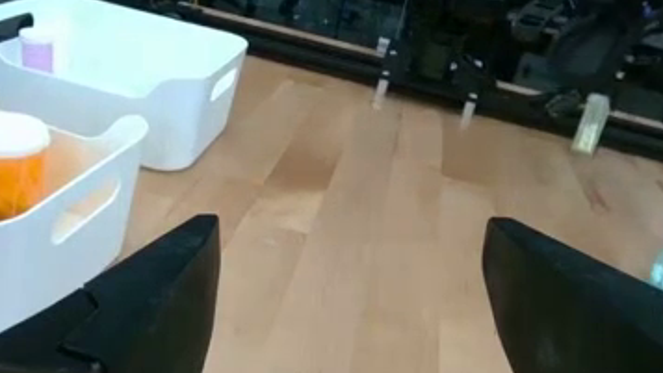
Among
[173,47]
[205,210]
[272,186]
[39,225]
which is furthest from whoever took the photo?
[173,47]

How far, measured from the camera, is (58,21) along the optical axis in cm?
52.7

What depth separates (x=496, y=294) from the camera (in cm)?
10.2

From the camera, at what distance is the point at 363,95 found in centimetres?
71.0

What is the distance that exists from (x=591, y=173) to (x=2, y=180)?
22.13 inches

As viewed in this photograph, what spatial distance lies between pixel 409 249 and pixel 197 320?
0.361 metres

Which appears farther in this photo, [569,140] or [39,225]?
[569,140]

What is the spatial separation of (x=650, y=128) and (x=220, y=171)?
56.9 centimetres

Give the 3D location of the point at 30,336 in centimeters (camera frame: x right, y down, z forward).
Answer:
(-3.2, 1.6, 6.4)

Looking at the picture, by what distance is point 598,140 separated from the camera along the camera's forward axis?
2.380 ft

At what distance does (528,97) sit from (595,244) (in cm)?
29.7

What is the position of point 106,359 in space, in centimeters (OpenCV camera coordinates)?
(-2.3, 1.8, 6.2)

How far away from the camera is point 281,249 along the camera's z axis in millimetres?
409

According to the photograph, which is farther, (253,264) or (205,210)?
(205,210)

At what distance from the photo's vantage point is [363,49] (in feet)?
2.563

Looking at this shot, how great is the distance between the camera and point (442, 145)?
628mm

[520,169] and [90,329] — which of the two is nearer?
[90,329]

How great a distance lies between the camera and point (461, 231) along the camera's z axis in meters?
0.483

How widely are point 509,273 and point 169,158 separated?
1.274 feet

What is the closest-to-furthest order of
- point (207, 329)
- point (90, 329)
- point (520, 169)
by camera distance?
point (90, 329) < point (207, 329) < point (520, 169)

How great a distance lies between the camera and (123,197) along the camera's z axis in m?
0.323

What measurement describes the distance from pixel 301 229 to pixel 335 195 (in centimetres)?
6.4

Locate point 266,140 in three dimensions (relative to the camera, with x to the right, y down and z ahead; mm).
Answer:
(-60, -43, 547)
